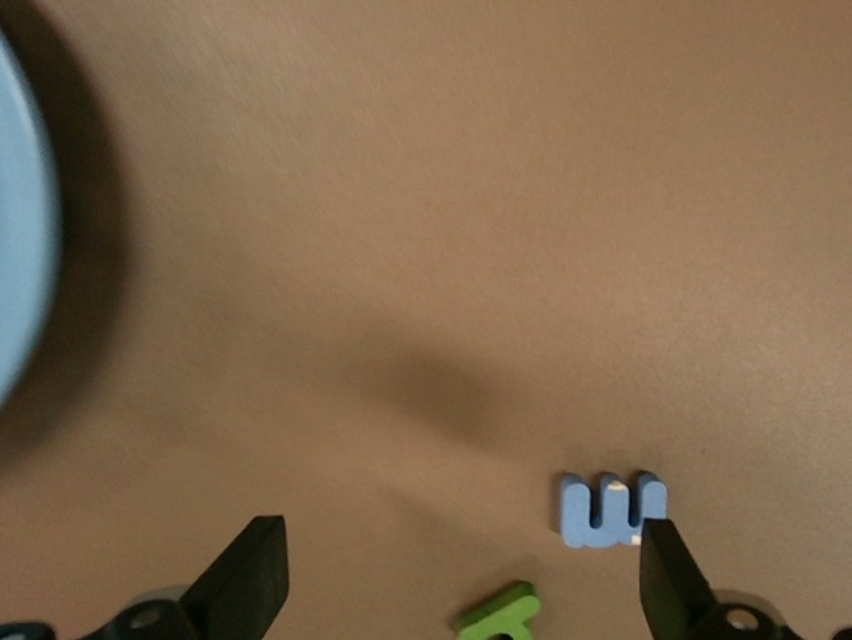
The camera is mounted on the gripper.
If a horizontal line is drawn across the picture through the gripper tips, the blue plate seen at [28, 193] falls above it.
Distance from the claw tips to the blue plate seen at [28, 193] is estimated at 0.156 m.
